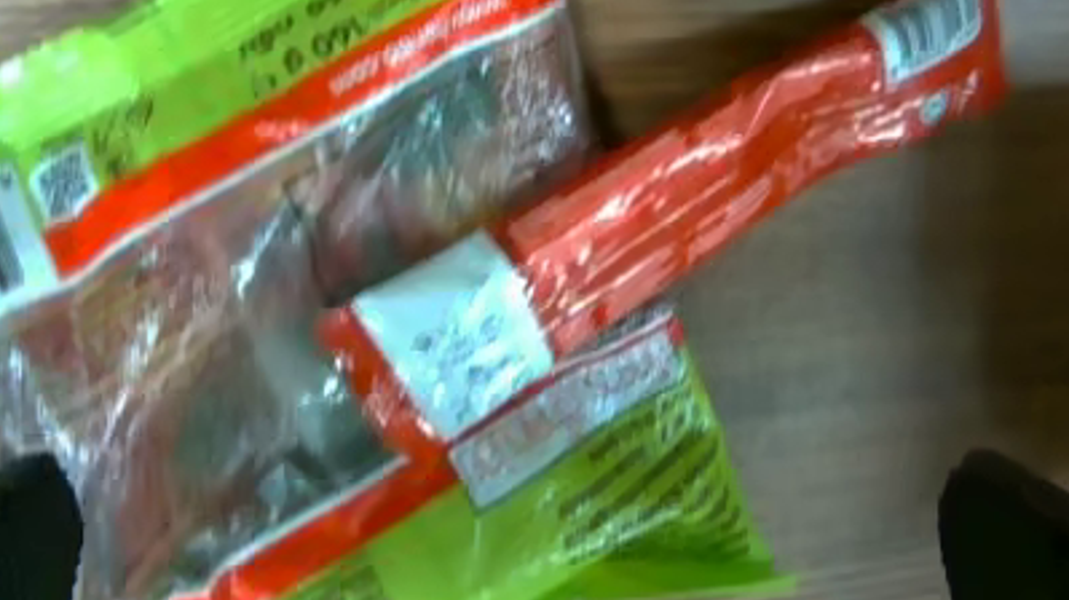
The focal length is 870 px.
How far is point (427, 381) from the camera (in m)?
0.147
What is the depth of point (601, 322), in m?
0.157
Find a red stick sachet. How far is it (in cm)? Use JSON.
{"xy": [448, 336], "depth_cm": 14.5}
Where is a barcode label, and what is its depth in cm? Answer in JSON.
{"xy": [925, 28], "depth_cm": 16.1}
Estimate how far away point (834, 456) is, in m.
0.211
